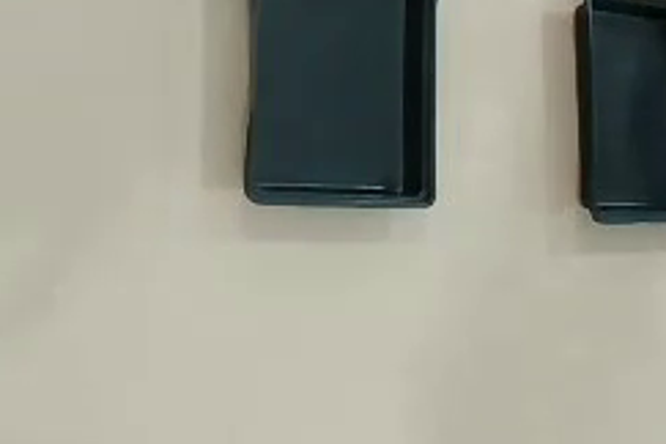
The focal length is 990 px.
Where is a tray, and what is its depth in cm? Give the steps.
Pixel: (343, 4)
Edge pixels: (254, 62), (435, 65)
Apparent span = sqrt((435 - 254)**2 + (65 - 62)**2) = 181 px
Actual span ~ 12.8 cm
Depth = focal length * actual span / apparent span = 990 * 12.8 / 181 = 70.0 cm
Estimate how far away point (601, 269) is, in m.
0.79
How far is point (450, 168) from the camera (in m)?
0.72
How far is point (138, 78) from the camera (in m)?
0.61
